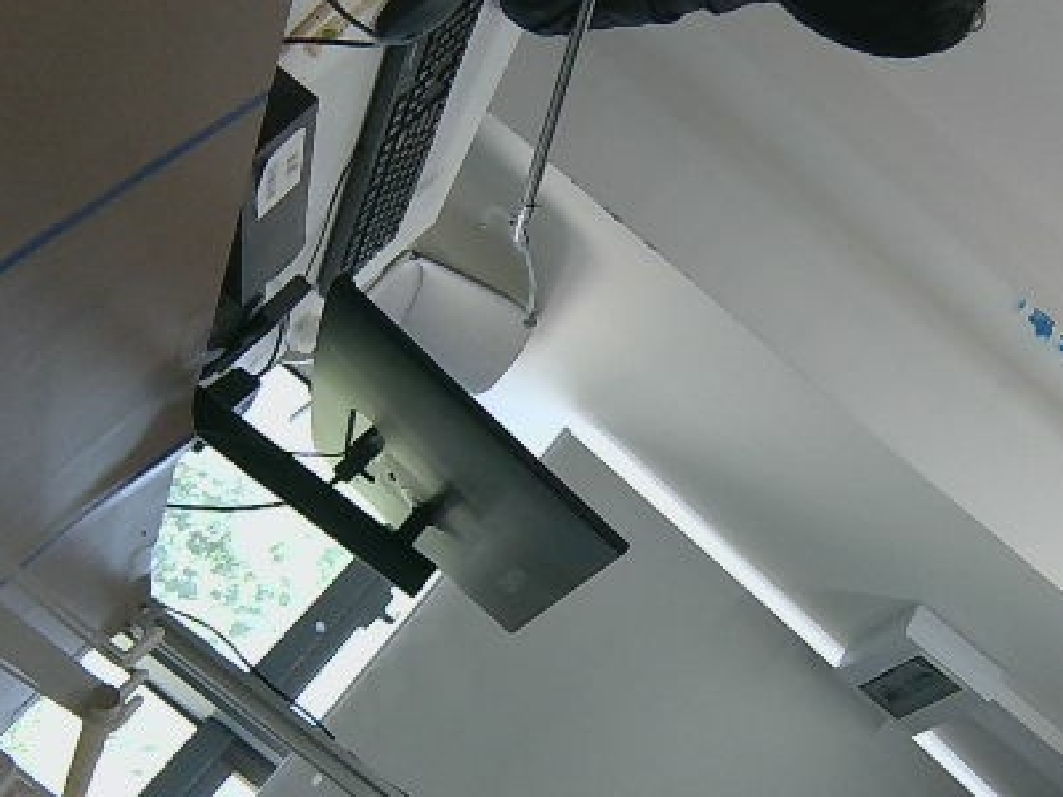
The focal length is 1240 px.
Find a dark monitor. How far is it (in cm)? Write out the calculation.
Position in the image: (508, 532)
Edges: (317, 351), (567, 590)
Size in pixels = √((567 - 317)² + (590 - 351)²) = 346 px
Actual size ≈ 31.0 cm
Depth = focal length × actual size / size in pixels = 1240 × 31.0 / 346 = 111.1 cm
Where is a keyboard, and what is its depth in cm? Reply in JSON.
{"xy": [413, 86], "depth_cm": 120.0}
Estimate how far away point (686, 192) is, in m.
2.418
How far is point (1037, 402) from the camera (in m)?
2.534
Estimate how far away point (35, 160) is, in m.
0.549
